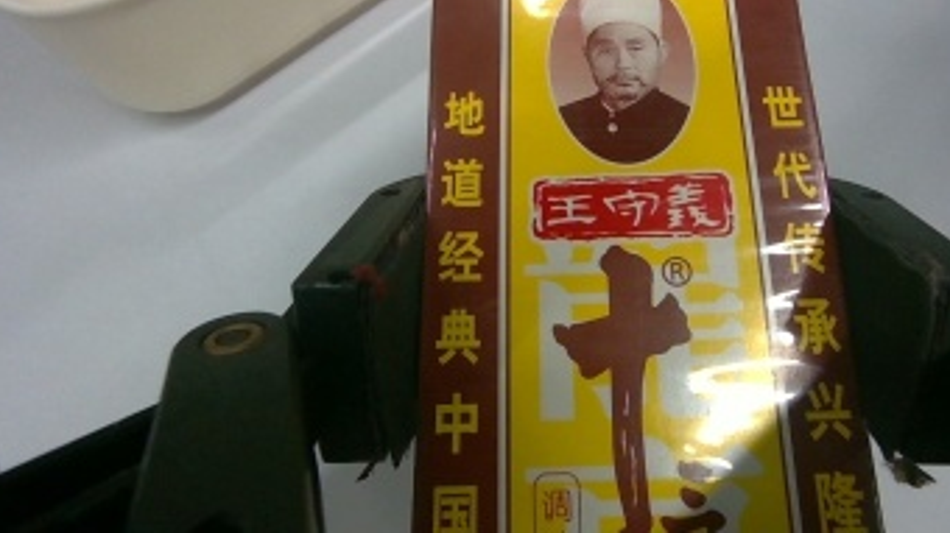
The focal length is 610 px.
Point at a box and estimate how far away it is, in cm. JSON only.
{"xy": [638, 400], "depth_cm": 6.8}
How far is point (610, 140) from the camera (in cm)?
7.8
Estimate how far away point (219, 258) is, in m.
0.153
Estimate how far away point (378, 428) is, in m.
0.063
